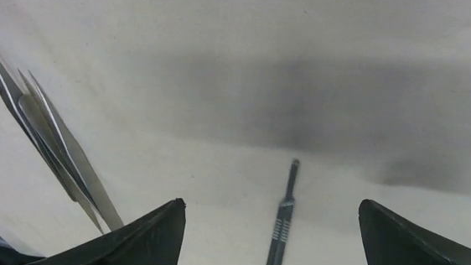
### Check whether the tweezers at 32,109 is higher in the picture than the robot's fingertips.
yes

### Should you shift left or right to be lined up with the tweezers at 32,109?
left

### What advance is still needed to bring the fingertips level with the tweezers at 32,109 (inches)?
3.1 inches

